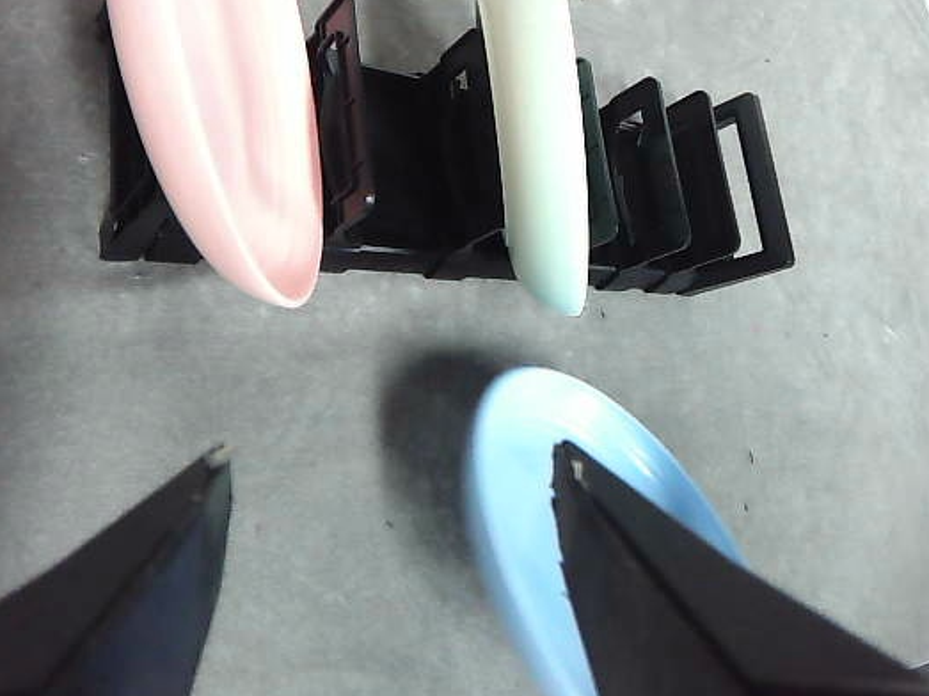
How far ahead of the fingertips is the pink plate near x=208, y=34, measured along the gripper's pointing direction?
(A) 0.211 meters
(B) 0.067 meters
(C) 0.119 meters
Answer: A
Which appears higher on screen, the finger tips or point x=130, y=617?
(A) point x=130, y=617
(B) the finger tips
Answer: B
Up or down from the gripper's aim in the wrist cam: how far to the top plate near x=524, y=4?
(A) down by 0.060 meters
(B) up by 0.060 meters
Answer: B
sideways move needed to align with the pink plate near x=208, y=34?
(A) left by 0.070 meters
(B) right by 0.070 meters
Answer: A
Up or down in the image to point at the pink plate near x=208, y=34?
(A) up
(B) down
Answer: A
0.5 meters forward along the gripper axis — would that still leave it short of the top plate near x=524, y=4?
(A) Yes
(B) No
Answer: B
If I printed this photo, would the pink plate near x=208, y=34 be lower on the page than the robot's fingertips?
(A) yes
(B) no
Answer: B
